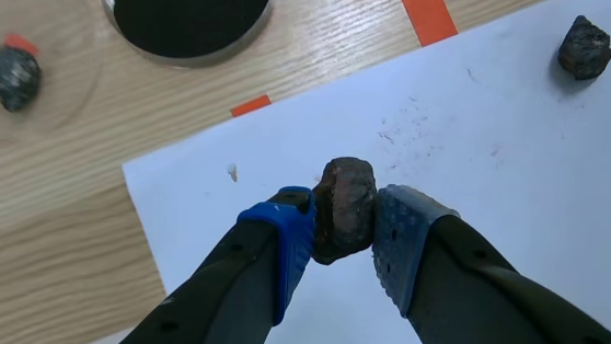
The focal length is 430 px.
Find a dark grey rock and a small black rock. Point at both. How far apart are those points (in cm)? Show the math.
Dark grey rock: at (11, 75), depth: about 19.6 cm
Small black rock: at (587, 48), depth: about 19.3 cm
Gap in the image plane: about 26.3 cm
Depth gap = 19.6 - 19.3 = 0.3 cm
Distance = sqrt(gap in the image plane^2 + depth gap^2) = sqrt(26.3^2 + 0.3^2) = 26.3 cm
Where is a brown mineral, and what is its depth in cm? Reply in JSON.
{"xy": [346, 208], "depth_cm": 14.7}
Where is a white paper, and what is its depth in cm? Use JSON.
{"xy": [522, 181], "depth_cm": 20.5}
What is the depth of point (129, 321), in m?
0.203
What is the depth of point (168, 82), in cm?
21.1
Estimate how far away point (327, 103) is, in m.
0.210
